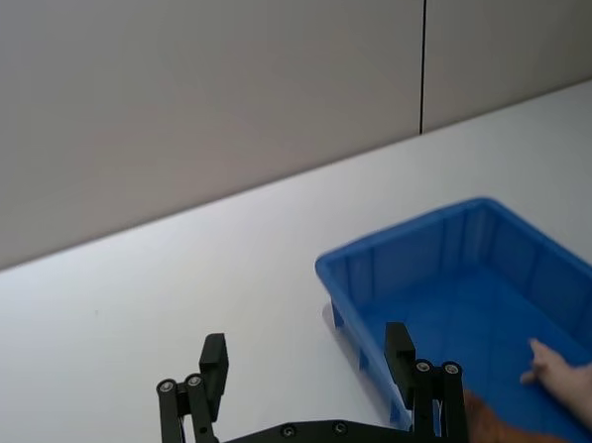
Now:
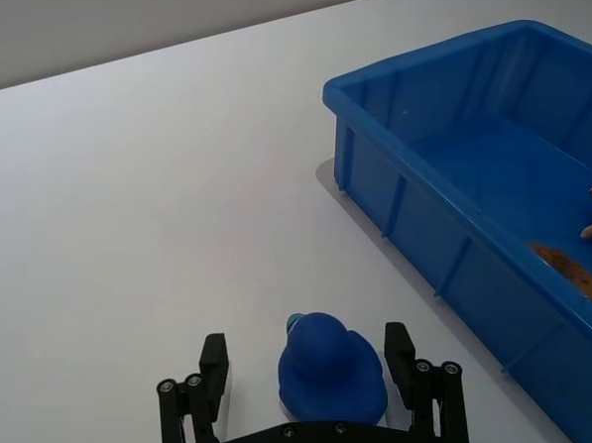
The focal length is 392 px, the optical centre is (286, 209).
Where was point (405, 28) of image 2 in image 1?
[419, 173]
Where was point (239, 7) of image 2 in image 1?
[286, 161]
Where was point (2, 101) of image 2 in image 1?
[118, 243]
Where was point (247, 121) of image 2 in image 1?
[280, 263]
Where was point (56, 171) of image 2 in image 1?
[146, 301]
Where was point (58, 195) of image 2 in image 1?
[145, 320]
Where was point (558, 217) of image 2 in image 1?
[507, 362]
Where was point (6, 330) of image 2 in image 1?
[106, 418]
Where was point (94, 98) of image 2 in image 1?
[176, 241]
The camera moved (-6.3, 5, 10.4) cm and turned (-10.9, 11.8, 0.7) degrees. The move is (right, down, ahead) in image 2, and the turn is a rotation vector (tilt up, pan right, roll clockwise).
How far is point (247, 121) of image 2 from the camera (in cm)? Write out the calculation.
Same point in image 1: (280, 263)
Lens distortion: small
With the camera's turn undone = (280, 263) rotated by (10.9, -11.8, -0.7) degrees = (198, 189)
Disparity in y = 189 - 121 = 68 px
Pixels from centre = 189 - 209 = -20 px
Depth = (focal length × move down - pixels from centre × move ahead) / disparity = (392 × 5 - (-20) × 10.4) / 68 = (1960 - (-208)) / 68 = 2168 / 68 = 31.9 cm
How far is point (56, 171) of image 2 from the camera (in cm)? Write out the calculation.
Same point in image 1: (146, 301)
Lens distortion: small
With the camera's turn undone = (146, 301) rotated by (10.9, -11.8, -0.7) degrees = (53, 232)
Disparity in y = 232 - 171 = 61 px
Pixels from centre = 232 - 209 = 23 px
Depth = (focal length × move down - pixels from centre × move ahead) / disparity = (392 × 5 - 23 × 10.4) / 61 = (1960 - 239.2) / 61 = 1720.8 / 61 = 28.2 cm
